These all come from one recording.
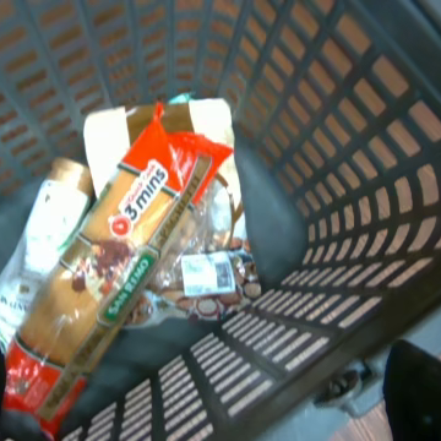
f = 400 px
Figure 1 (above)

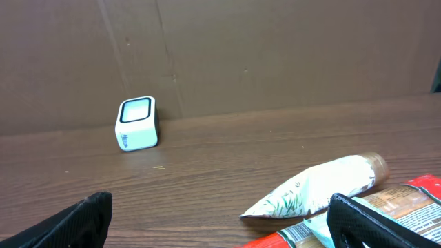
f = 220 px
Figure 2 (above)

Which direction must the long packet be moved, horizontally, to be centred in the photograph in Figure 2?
Left.
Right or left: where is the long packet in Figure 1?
Left.
